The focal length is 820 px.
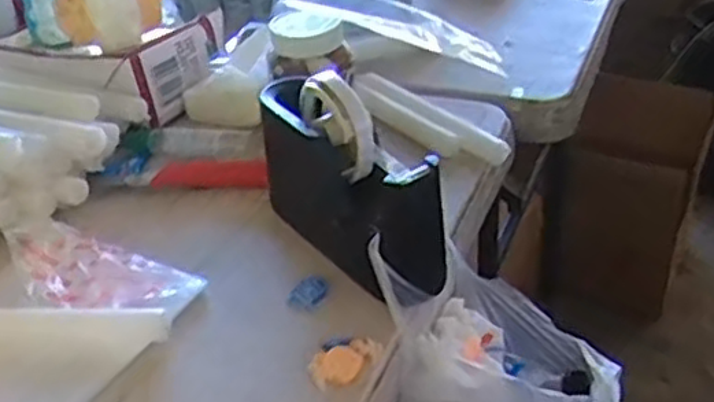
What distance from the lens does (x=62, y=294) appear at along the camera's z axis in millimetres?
607

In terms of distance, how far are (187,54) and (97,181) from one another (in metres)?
0.172

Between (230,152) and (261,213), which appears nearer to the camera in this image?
(261,213)

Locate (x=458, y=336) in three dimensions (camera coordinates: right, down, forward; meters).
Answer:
(0.075, 0.100, 0.604)

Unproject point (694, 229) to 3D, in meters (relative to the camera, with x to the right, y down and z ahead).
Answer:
(0.710, 0.061, 1.722)

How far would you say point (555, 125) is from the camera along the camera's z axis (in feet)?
2.674

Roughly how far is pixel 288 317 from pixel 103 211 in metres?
0.229

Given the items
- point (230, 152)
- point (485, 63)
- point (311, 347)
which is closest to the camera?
point (311, 347)

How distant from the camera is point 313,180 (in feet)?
2.010

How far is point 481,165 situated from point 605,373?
0.682 feet

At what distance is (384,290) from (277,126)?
0.153m

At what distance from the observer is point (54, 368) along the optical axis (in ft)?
1.830

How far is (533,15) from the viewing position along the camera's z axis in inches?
39.64

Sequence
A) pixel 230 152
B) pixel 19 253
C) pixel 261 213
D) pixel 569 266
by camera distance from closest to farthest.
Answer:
pixel 19 253
pixel 261 213
pixel 230 152
pixel 569 266

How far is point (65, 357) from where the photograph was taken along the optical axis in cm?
56.1

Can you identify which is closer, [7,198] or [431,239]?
[431,239]

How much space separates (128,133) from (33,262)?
205mm

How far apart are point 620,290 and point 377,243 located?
1.089m

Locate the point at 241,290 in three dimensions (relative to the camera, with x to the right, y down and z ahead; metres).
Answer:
(-0.086, 0.067, 0.613)

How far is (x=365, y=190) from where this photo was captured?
593 mm

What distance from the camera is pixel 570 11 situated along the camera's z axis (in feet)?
3.197

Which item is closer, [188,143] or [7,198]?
[7,198]

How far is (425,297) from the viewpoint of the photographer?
56.9 cm
